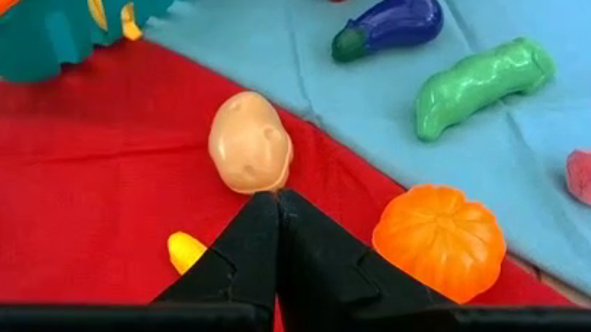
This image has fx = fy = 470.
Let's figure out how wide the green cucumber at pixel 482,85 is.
About 30 mm.
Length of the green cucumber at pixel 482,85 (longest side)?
About 80 mm.
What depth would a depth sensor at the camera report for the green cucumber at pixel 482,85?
About 252 mm.
